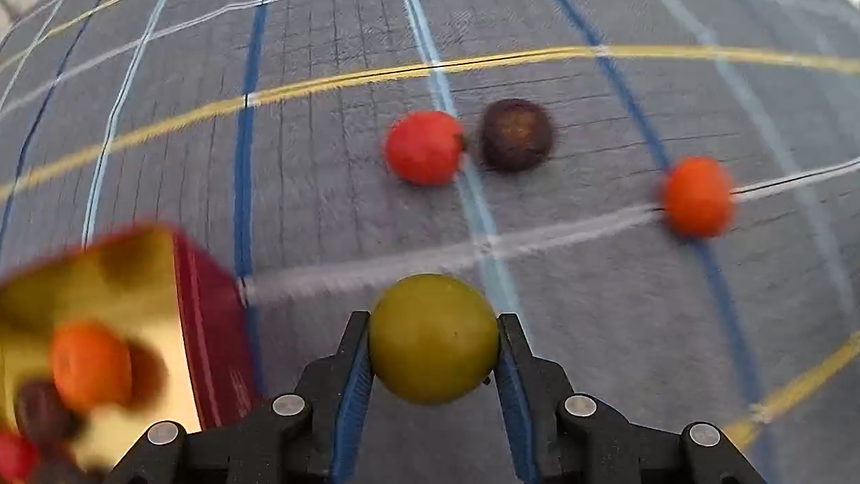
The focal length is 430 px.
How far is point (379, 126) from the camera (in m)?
0.206
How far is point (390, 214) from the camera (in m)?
0.183
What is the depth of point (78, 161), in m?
0.202
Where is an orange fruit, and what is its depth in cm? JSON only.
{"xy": [90, 358], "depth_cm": 12.0}
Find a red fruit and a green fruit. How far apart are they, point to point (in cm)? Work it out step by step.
Red fruit: pixel (424, 146), depth ≈ 17.0 cm
Green fruit: pixel (431, 327), depth ≈ 10.0 cm
Offset in the image plane ≈ 5.4 cm
Depth offset = 17.0 − 10.0 = 7.0 cm
Straight-line distance = √(offset in the image plane² + depth offset²) = √(5.4² + 7.0²) = 8.8 cm
